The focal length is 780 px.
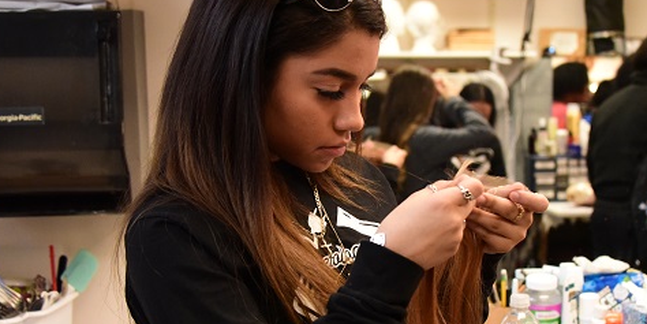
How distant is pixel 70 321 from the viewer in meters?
2.09

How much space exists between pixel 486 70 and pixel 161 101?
10.8 ft

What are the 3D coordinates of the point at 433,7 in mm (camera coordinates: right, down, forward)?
(579, -813, 4075)

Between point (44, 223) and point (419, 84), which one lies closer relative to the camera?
point (44, 223)

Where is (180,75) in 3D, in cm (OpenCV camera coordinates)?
(-18, -11, 102)

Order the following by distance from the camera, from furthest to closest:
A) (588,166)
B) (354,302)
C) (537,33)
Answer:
(537,33) → (588,166) → (354,302)

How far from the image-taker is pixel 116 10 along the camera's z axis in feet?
6.50

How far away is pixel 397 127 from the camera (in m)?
3.13

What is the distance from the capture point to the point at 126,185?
2.04 meters

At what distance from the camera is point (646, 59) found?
2976 mm

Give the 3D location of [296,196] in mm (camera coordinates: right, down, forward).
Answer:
(-39, 50, 1159)

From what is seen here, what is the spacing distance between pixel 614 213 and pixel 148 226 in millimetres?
2517

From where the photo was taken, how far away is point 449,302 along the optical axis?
1238 mm

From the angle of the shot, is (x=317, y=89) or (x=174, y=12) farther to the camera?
(x=174, y=12)

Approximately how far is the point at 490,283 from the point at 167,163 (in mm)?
555

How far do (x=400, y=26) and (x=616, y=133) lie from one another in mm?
1383

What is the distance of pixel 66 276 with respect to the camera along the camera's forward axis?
209 centimetres

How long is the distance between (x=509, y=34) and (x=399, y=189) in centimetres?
194

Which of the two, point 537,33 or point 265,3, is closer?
point 265,3

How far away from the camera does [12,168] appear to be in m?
2.01

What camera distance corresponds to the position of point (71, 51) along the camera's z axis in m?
1.95

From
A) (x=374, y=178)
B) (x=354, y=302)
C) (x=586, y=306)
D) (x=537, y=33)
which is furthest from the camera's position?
(x=537, y=33)

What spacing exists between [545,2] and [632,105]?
4.73 feet
